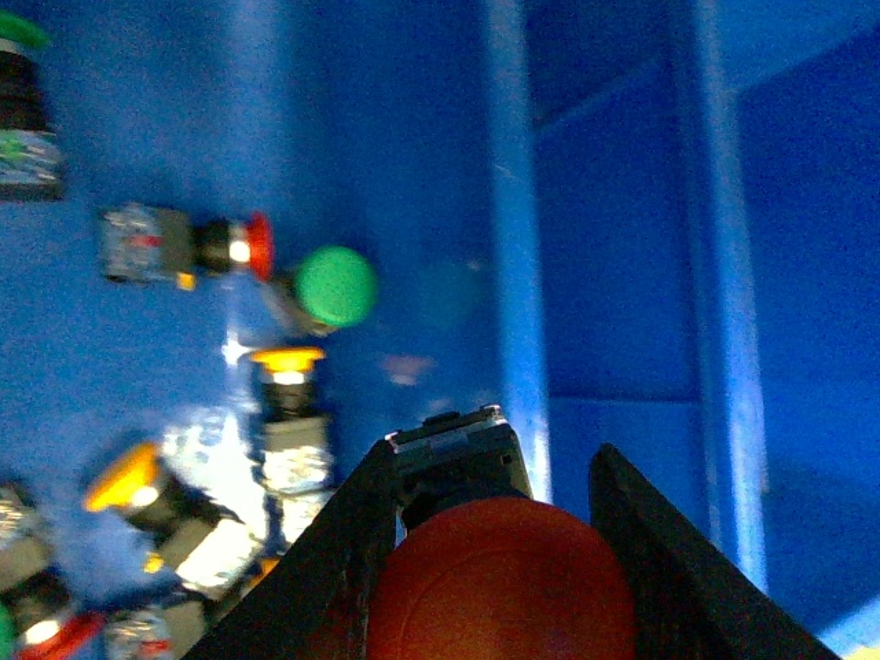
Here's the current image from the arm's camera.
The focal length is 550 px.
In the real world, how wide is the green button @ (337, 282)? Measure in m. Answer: 0.037 metres
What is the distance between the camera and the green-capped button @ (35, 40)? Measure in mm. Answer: 255 millimetres
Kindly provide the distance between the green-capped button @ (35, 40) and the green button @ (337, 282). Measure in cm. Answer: 18.2 centimetres
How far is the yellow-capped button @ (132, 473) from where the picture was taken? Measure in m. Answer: 0.252 metres
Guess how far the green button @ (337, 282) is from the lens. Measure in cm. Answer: 25.5 centimetres
